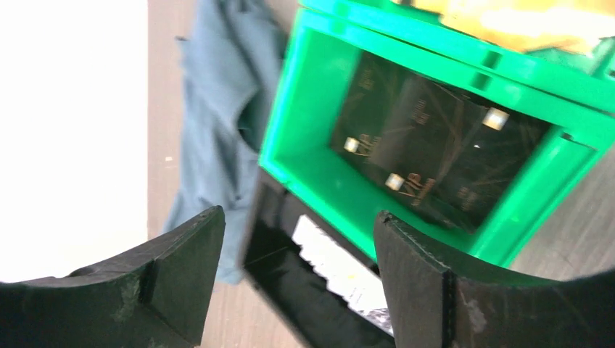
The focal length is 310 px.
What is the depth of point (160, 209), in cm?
62.8
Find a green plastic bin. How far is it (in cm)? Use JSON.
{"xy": [299, 161], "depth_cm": 25.7}
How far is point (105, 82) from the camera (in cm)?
55.8
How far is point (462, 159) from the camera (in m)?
0.204
